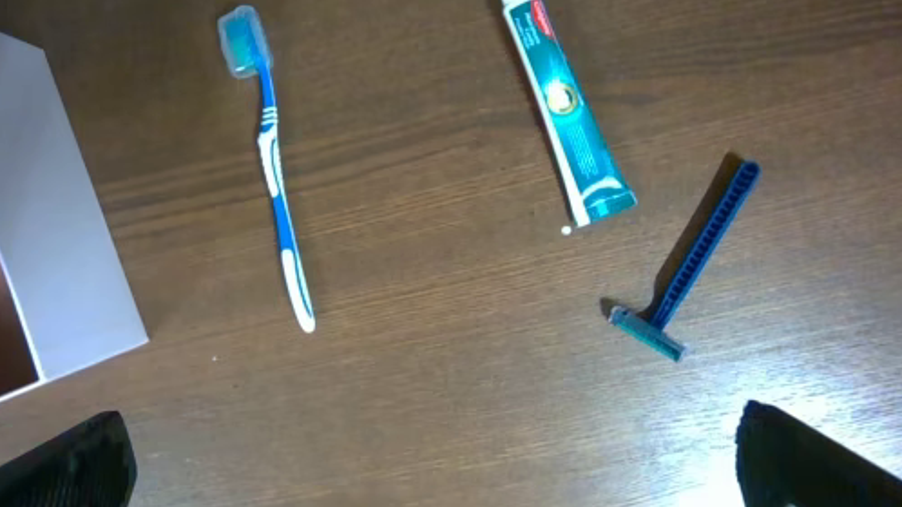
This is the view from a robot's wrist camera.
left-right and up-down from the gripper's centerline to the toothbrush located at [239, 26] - 0.101 m left; 0.038 m up
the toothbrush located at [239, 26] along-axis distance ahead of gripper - 0.282 m
